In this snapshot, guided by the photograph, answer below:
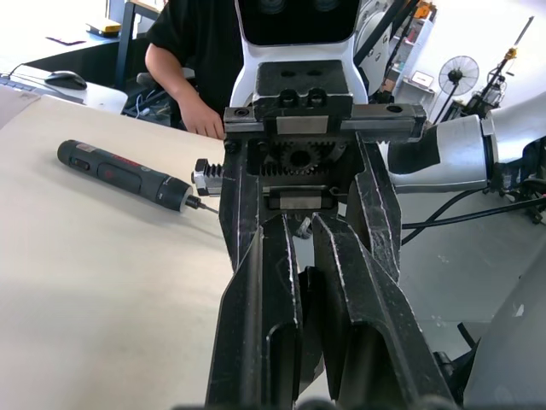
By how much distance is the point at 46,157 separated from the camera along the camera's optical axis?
0.42 m

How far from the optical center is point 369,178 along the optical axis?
0.11 meters

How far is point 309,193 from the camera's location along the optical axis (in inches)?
5.63

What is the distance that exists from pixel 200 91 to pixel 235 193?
853 mm

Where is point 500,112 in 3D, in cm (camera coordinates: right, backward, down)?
(18.7, -26.7, -7.7)

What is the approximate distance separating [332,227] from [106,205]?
1.210 feet

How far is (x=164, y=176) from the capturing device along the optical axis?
1.328 ft

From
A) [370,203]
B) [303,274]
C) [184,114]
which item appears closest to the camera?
[303,274]

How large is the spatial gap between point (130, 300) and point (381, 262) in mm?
264

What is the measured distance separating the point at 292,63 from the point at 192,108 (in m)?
0.75

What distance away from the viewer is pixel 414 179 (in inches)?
11.51

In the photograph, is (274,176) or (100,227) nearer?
(274,176)

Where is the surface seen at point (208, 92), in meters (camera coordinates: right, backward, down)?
(-0.162, -0.885, -0.301)

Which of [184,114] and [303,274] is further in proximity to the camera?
[184,114]

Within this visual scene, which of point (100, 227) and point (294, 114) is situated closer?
point (294, 114)

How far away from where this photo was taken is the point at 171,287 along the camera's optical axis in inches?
12.69

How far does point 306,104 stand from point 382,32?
0.404 ft

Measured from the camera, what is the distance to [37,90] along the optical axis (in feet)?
2.70

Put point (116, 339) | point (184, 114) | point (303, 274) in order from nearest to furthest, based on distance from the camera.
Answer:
point (303, 274), point (116, 339), point (184, 114)

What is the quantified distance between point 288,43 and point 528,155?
0.22 meters

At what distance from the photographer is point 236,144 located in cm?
12.8

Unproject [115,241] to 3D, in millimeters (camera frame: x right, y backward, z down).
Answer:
(-159, -346, 35)

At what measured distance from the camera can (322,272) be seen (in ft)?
0.24
